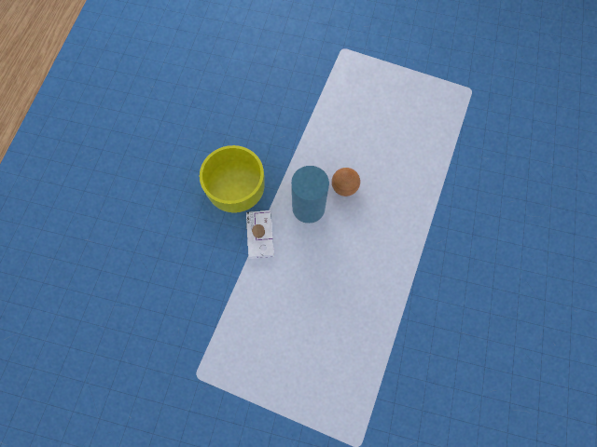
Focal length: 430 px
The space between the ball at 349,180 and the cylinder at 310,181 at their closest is 0.017 meters.
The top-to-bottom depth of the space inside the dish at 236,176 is 0.034 meters.
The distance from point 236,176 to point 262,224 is 0.086 meters.
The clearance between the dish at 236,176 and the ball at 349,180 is 0.093 meters.
